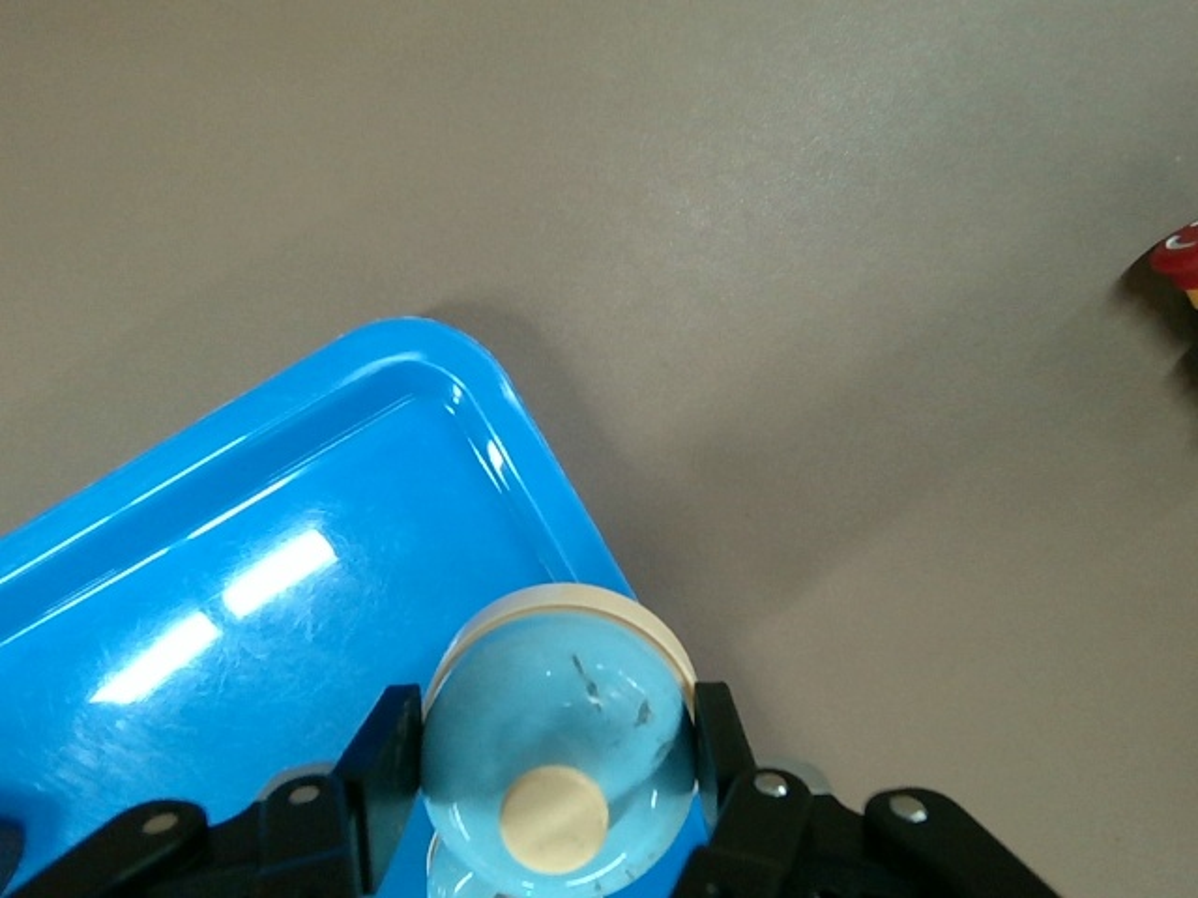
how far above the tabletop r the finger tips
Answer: Roughly 9.3 cm.
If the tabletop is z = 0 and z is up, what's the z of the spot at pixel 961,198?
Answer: Roughly 0.0 cm.
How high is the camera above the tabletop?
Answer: Roughly 25.3 cm.
